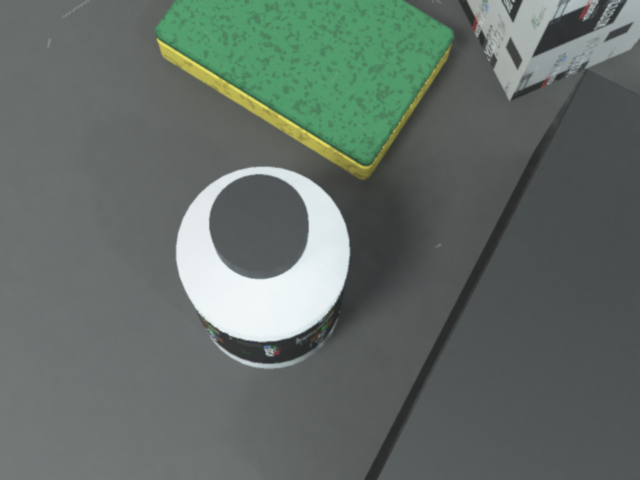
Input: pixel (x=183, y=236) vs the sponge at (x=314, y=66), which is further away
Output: sponge at (x=314, y=66)
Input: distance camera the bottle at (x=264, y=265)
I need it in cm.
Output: 36.4
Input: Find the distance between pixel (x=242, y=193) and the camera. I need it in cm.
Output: 36.9
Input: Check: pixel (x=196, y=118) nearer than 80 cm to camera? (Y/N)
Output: Y
